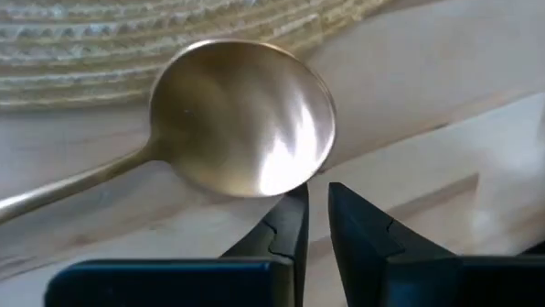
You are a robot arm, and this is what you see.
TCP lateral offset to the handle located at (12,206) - 3.8 inches to the left.
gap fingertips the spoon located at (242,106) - 1.7 inches.
